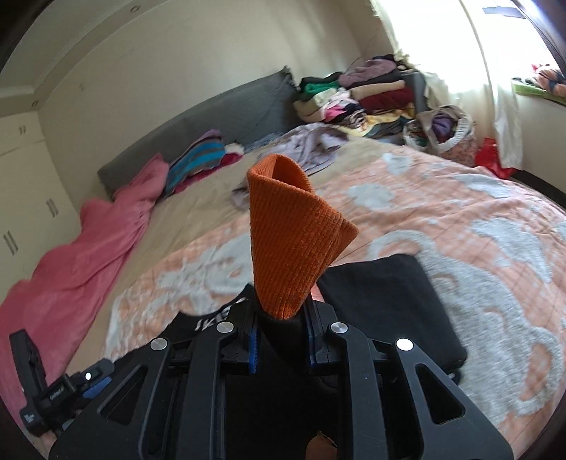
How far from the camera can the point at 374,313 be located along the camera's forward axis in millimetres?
220

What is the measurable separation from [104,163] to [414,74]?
10.028ft

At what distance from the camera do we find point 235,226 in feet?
1.855

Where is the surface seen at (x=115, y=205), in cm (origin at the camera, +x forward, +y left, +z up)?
(109.3, 106.9, 17.6)

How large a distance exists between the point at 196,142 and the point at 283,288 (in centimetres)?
177.6

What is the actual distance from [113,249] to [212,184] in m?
0.671

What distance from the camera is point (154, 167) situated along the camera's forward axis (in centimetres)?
153.0

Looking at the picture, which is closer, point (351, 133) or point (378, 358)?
point (378, 358)

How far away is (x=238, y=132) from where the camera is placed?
1734 millimetres

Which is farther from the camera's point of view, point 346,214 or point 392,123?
point 392,123

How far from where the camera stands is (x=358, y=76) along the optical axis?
131.5cm

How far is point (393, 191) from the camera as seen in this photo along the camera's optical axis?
422mm

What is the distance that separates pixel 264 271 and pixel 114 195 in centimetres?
228.0

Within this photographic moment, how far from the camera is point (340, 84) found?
136.7cm

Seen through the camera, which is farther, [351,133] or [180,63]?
[180,63]

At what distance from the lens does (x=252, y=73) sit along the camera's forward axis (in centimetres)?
171.6

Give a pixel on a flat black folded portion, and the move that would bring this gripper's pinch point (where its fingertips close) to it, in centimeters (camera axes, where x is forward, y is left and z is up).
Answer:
(386, 301), offset (9.8, -12.3, -4.5)

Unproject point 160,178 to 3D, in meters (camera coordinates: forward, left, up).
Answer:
(1.461, 0.934, 0.414)

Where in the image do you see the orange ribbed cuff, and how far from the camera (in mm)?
(290,244), 81 mm
